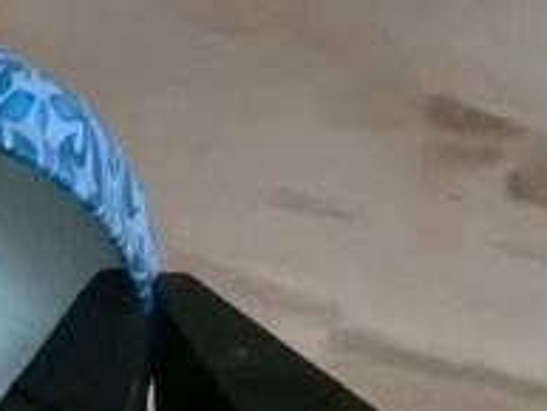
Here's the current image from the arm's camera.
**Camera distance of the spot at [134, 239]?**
Approximately 10.5 cm.

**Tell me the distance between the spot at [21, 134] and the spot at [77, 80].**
The distance is about 6.7 cm.

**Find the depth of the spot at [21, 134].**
Roughly 9.5 cm from the viewpoint.

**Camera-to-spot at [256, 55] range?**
That's 16.3 cm.

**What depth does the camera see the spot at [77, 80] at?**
Estimated at 16.0 cm.

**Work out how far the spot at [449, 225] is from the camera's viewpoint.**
Somewhere near 18.5 cm.

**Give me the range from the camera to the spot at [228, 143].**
The camera is 17.0 cm from the spot at [228, 143].

